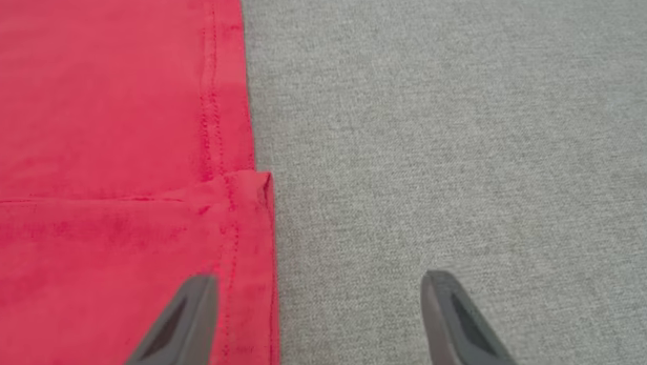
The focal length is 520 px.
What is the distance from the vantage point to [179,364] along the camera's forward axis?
82mm

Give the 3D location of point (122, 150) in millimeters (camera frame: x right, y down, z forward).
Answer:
(-75, -11, 198)

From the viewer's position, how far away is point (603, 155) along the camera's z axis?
20.6 cm

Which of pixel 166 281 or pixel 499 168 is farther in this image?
pixel 499 168

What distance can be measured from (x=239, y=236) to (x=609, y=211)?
13.6 centimetres

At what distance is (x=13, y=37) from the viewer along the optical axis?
24.8cm

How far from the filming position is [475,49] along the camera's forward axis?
0.245 meters

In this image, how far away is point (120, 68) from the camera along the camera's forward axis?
0.229 metres

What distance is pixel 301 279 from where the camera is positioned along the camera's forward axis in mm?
168

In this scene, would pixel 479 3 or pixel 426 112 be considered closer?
pixel 426 112

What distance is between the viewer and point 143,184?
18.7 centimetres

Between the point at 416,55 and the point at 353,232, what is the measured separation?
0.101 m

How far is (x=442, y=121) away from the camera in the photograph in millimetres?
215

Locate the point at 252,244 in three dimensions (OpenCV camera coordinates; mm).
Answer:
(-23, 20, 164)

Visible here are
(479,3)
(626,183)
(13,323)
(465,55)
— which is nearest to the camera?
(13,323)

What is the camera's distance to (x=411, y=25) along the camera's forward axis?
256mm

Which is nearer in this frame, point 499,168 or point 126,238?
point 126,238

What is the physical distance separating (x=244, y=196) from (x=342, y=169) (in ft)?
0.138

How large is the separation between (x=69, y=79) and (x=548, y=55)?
8.28 inches

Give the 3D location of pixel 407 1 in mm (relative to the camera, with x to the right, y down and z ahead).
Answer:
(41, -87, 270)

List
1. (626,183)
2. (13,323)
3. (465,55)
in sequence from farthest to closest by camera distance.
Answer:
1. (465,55)
2. (626,183)
3. (13,323)

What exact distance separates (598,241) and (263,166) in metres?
0.125
